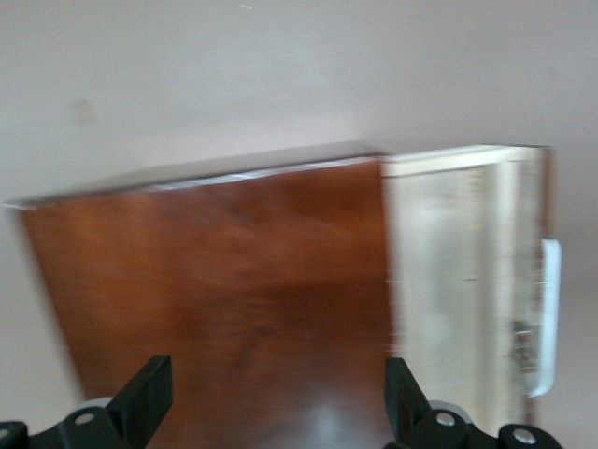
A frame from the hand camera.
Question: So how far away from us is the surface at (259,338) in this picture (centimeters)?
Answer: 26.8 cm.

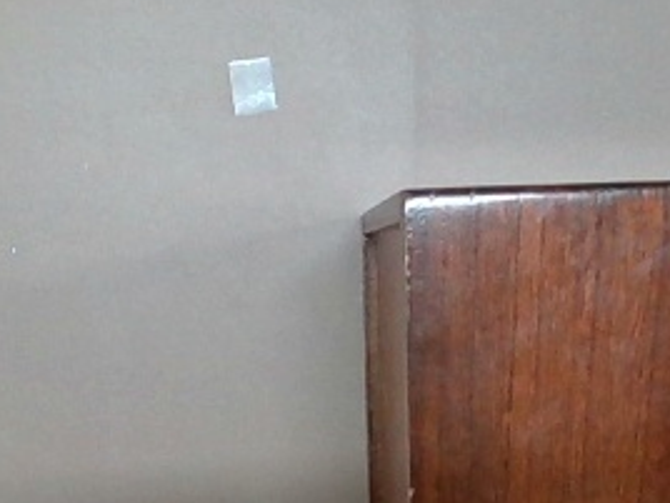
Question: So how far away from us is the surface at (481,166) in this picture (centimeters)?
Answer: 57.3 cm.

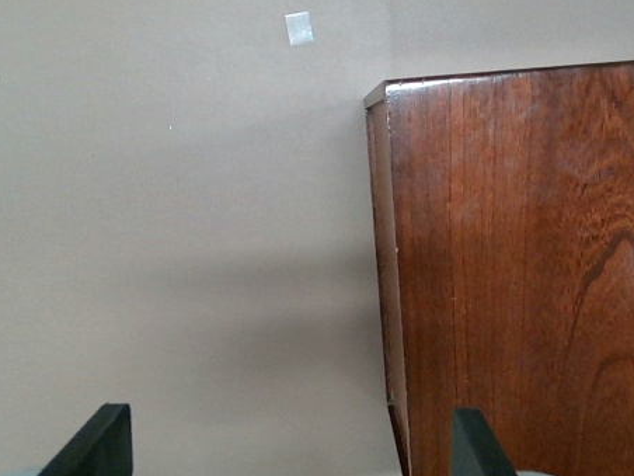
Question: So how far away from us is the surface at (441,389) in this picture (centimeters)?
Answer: 38.6 cm.

